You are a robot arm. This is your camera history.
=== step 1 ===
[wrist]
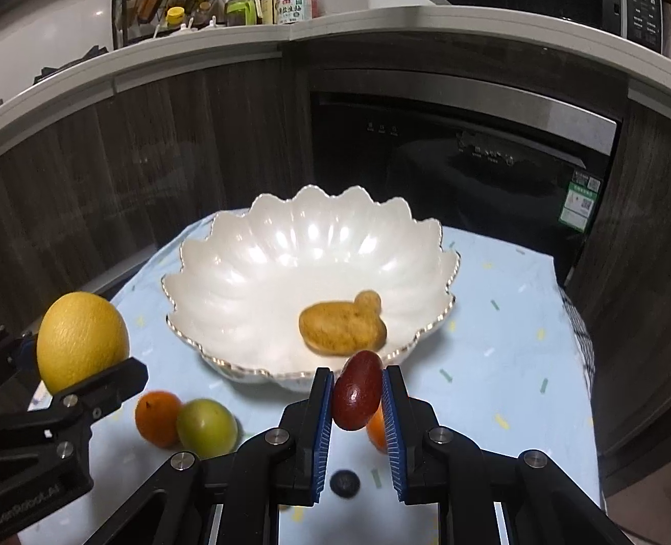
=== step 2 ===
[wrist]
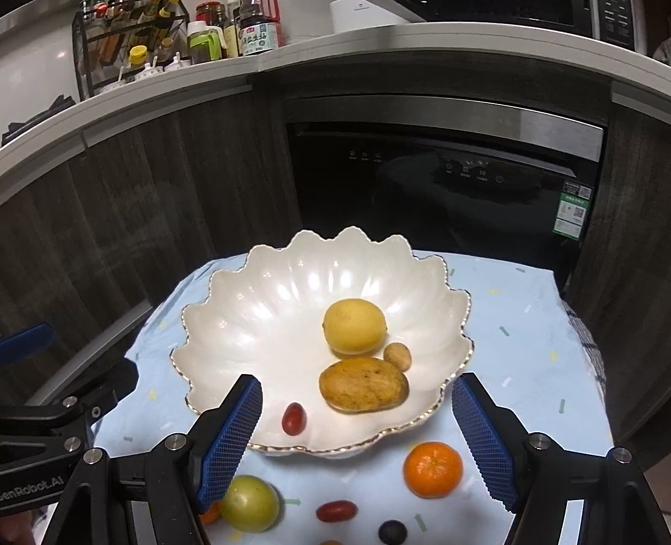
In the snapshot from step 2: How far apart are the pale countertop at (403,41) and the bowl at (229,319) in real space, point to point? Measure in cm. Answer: 43.3cm
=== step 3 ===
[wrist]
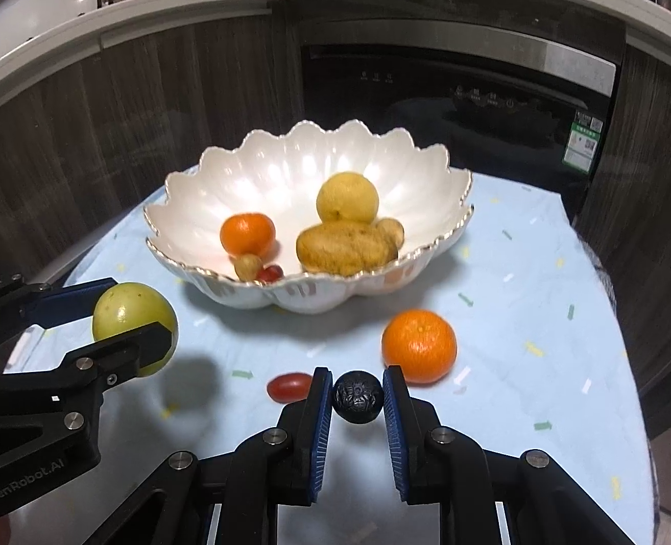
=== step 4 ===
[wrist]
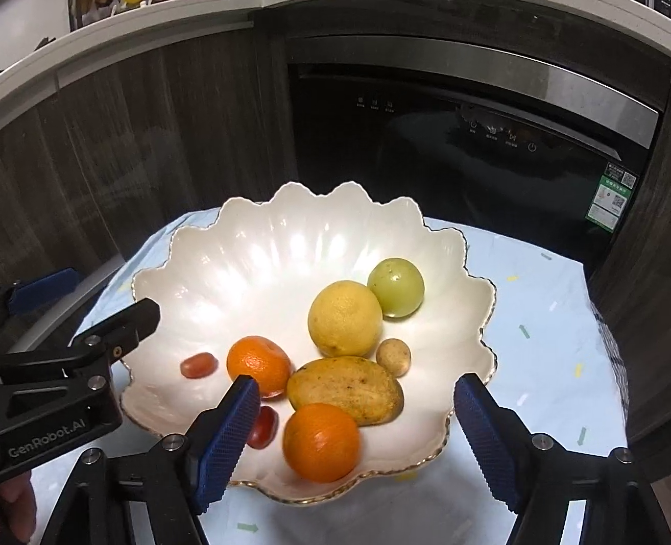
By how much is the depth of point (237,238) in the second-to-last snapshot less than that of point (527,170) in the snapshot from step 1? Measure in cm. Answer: 13.9cm
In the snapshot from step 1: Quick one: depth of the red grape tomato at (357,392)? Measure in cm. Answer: 10.7cm
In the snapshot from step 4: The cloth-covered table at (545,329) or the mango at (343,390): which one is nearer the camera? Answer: the mango
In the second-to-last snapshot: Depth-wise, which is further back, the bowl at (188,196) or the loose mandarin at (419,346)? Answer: the bowl
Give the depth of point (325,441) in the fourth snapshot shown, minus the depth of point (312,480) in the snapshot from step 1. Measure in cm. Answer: 7.7cm
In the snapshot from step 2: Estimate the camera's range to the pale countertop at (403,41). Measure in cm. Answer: 35.0cm
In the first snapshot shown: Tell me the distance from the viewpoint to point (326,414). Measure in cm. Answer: 9.0cm
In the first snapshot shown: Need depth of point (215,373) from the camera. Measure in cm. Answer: 26.5cm
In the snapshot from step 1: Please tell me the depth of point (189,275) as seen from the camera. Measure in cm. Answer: 30.5cm
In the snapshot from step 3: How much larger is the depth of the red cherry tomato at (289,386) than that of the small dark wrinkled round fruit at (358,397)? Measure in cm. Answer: 6.2cm
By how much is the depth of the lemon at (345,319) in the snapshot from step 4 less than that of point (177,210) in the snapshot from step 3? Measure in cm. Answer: 6.1cm
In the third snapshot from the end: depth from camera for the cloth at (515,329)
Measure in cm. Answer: 30.6cm
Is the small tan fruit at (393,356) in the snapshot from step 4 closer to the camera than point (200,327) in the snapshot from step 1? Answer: yep
